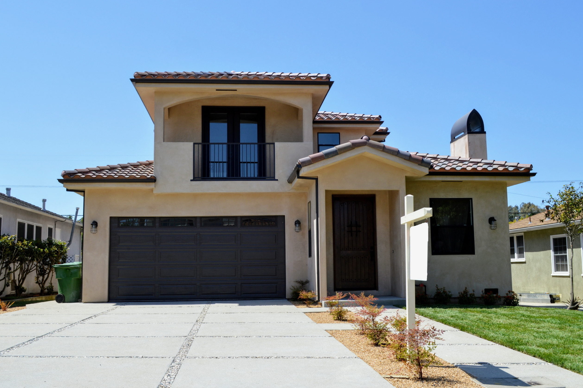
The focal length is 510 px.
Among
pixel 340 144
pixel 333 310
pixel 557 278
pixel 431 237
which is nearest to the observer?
pixel 333 310

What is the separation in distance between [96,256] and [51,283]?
21.6 ft

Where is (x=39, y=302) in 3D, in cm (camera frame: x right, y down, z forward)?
(-720, 311, 1459)

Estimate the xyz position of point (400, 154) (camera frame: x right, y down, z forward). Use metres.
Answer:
(2.59, -0.94, 12.14)

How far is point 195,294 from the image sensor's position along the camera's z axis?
14.4 m

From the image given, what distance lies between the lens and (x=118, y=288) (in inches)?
565

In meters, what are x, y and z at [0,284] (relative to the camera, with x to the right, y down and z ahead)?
(-9.79, 3.04, 17.21)

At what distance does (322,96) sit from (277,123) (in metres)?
1.71

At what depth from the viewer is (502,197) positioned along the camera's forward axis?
13834 millimetres

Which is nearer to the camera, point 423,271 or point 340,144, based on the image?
point 423,271

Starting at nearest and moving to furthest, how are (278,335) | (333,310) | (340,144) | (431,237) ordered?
1. (278,335)
2. (333,310)
3. (431,237)
4. (340,144)

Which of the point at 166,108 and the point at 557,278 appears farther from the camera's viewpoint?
the point at 557,278

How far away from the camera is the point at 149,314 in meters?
11.2

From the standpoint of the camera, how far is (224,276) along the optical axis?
14.5 meters

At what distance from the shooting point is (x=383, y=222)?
44.7 ft

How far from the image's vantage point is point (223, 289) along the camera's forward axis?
14.5 meters

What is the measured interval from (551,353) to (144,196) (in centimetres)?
1103

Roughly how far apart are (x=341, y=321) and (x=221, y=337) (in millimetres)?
2852

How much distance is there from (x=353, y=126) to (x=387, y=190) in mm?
3811

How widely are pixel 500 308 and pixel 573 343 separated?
4.87 m

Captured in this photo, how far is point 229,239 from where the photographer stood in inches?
574

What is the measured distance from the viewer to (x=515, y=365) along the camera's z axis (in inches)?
247
